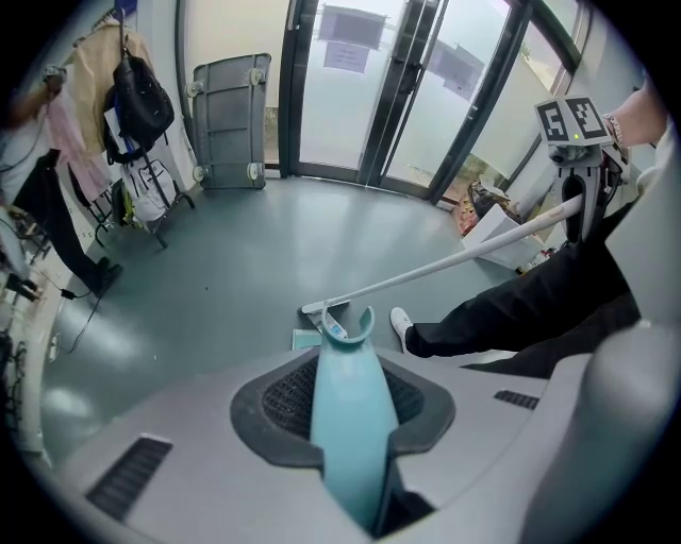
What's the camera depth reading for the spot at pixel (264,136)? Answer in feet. 3.3 feet
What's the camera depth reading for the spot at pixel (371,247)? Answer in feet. 3.7 feet
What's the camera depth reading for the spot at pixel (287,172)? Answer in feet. 4.7 feet
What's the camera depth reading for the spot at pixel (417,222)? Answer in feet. 4.7 feet
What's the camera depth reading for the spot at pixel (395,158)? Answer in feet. 4.6 feet
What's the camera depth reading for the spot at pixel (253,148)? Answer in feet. 3.5 feet
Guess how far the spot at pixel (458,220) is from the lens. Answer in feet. 5.5 feet
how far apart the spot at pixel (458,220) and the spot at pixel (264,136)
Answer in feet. 7.3 feet
